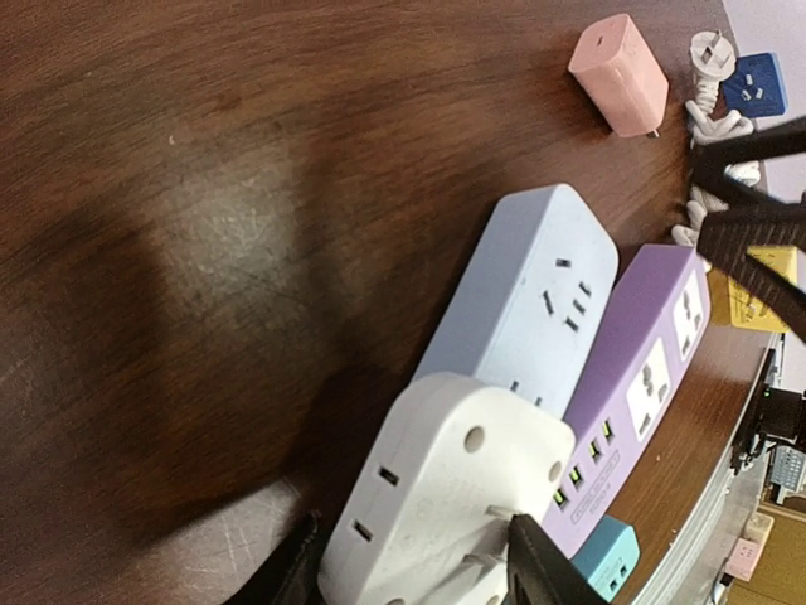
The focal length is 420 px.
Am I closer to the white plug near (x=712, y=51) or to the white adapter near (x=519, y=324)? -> the white adapter
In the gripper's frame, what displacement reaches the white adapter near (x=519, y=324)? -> right: 2.7 cm, then up: 3.8 cm, then forward: 3.7 cm
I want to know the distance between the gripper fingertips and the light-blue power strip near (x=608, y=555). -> 12.7 cm
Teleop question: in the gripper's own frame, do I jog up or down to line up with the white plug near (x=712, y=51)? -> up
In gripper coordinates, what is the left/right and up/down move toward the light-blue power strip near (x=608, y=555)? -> right: 8.9 cm, then down: 8.2 cm
